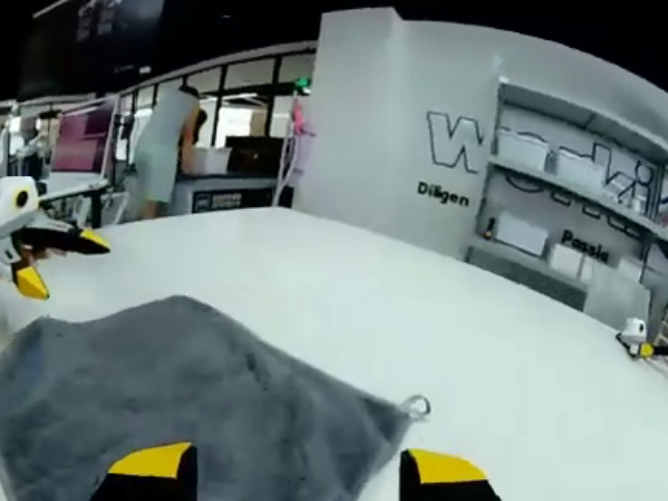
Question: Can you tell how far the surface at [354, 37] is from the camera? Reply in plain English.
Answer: 259 cm or so.

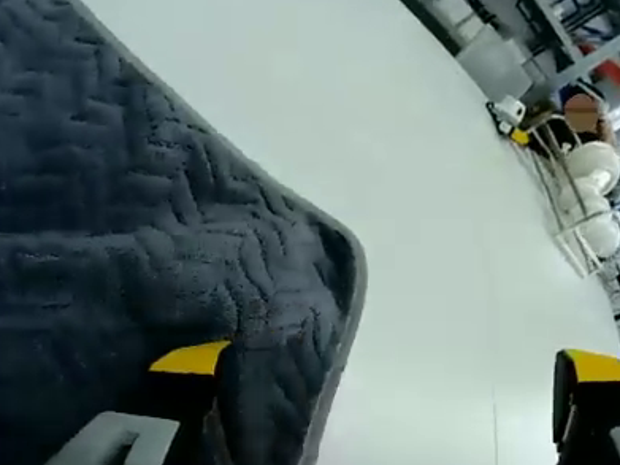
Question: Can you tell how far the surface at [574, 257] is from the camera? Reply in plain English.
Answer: 66 cm or so.

